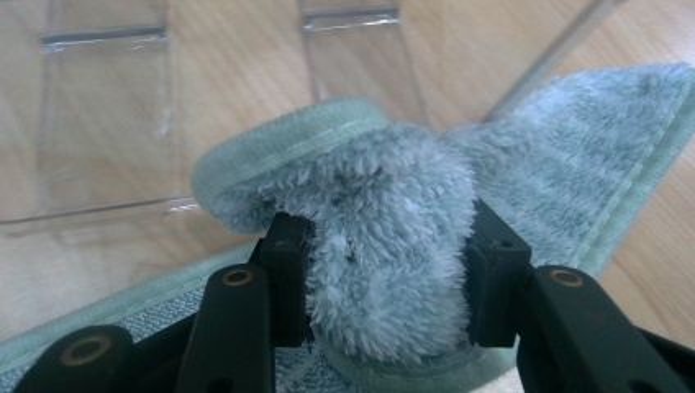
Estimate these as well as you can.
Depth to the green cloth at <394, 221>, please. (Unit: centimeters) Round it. It's 8 centimeters away.
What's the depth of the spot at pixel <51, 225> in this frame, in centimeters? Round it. Roughly 12 centimeters.
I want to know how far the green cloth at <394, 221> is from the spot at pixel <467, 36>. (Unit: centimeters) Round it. 12 centimeters or so.
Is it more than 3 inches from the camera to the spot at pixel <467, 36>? Yes
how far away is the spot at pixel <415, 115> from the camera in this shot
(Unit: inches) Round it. Looks like 6 inches.
